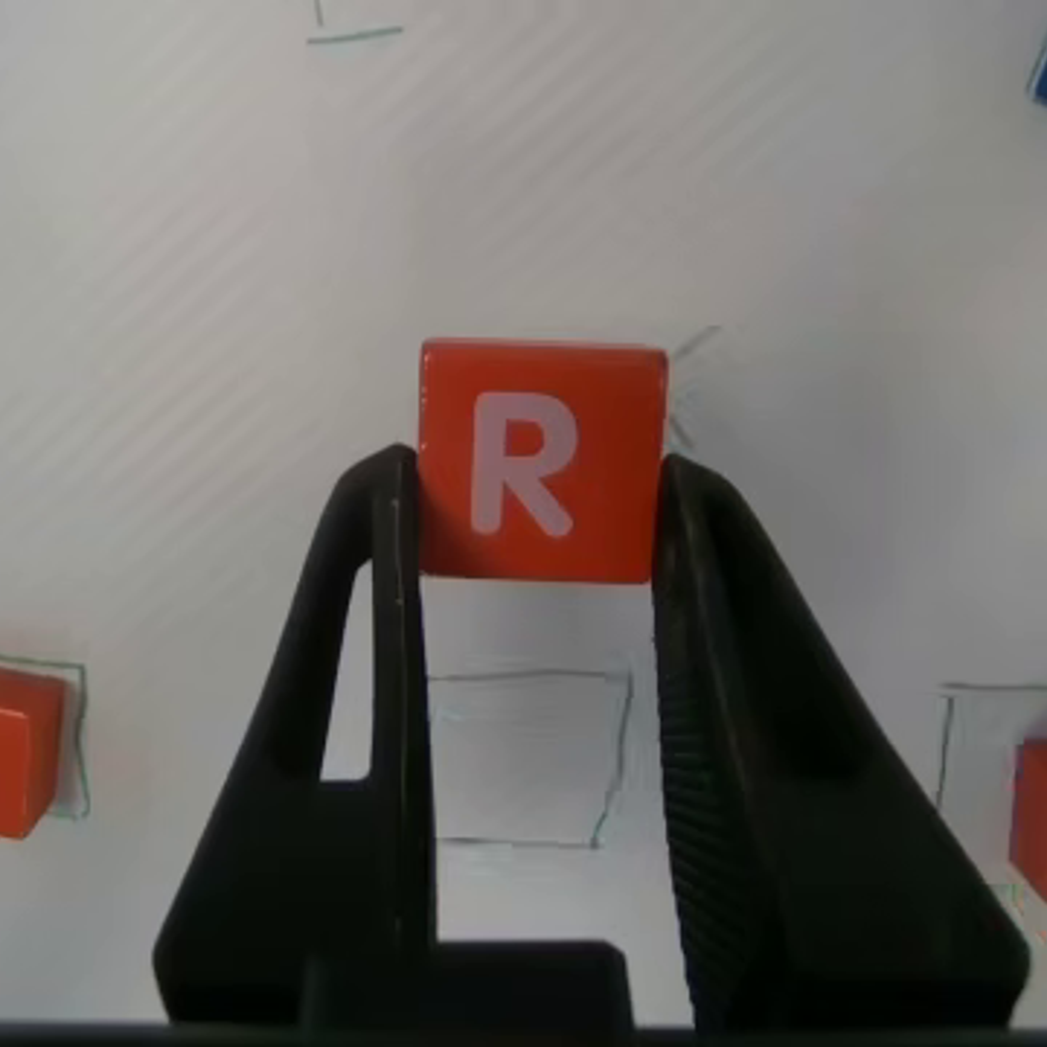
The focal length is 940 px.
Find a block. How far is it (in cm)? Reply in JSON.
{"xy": [539, 408], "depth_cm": 11.4}
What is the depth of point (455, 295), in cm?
17.1
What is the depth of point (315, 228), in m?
0.168
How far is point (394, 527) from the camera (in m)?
0.108
